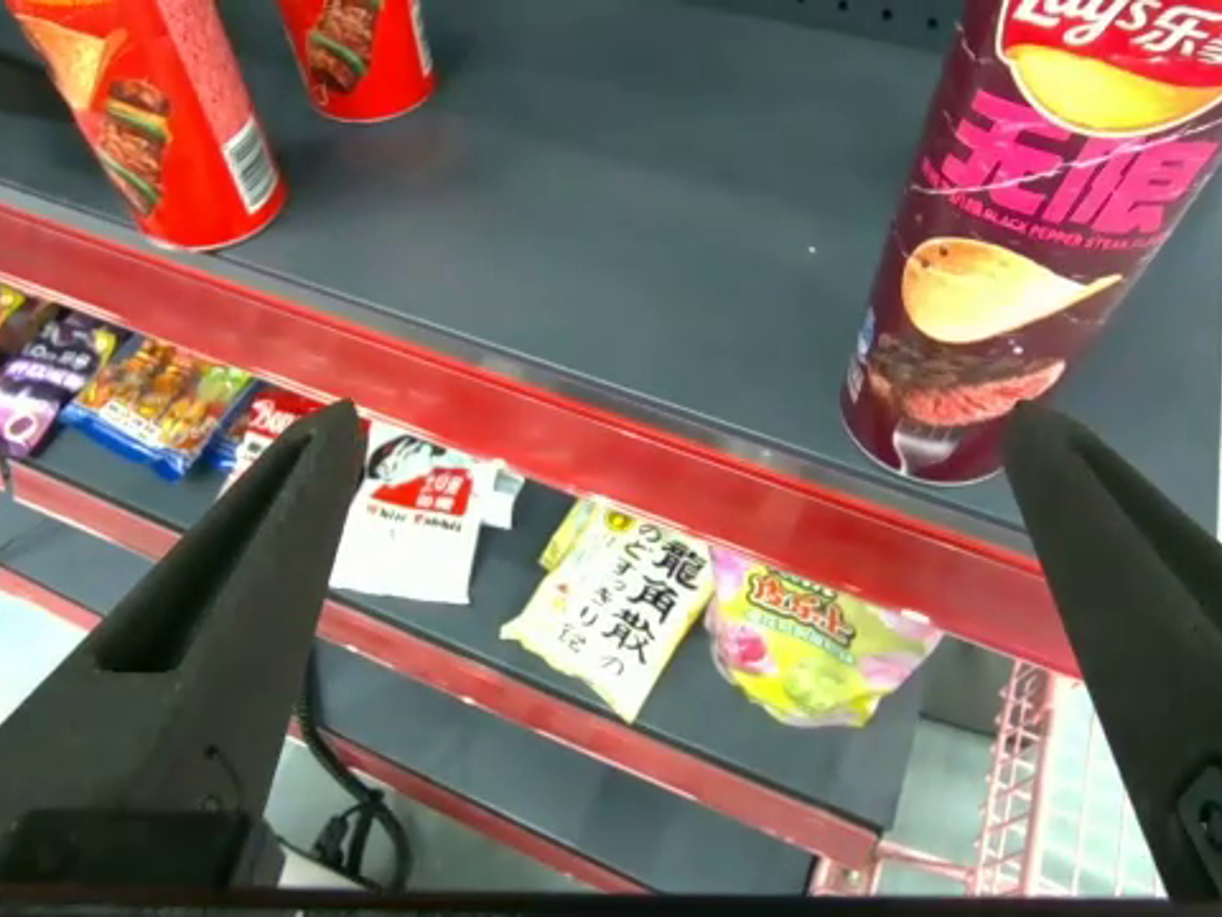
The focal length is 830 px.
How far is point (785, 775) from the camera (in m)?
0.64
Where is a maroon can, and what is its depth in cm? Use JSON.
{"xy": [1075, 227], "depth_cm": 19.2}
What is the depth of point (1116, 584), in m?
0.10
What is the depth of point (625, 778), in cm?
102.2
